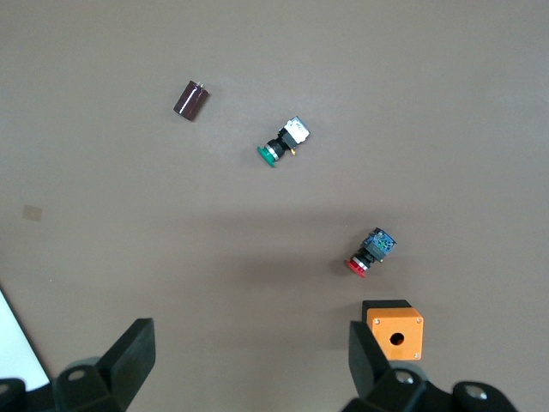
**Question:** I need to know whether the little metal fitting near (x=292, y=135) is less than 50 cm from the hand's fingertips.
**Answer:** Yes.

